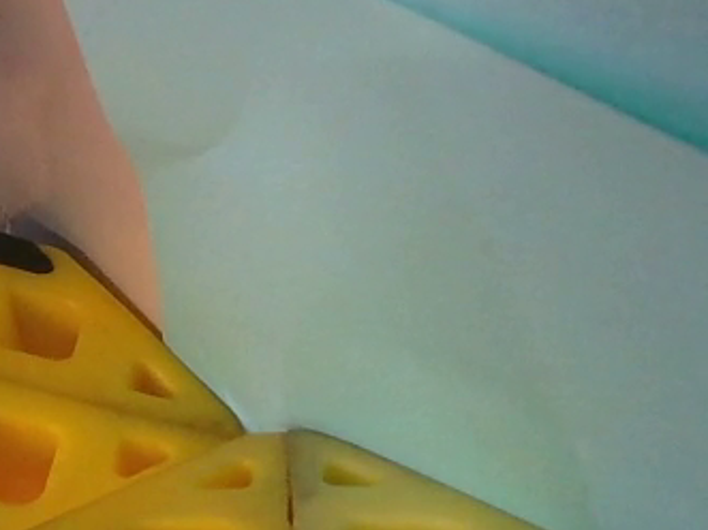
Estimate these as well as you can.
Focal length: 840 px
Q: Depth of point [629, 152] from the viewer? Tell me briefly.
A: Depth: 5.3cm.
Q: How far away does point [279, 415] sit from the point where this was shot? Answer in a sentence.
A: It's about 9.6cm away.
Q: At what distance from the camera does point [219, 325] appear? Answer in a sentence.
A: That's 9.7cm.
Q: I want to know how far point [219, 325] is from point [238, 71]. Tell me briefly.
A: 3.4cm
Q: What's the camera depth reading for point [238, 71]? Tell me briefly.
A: Looks like 7.5cm.
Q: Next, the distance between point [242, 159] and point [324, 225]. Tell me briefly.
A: Roughly 1.1cm in a straight line.
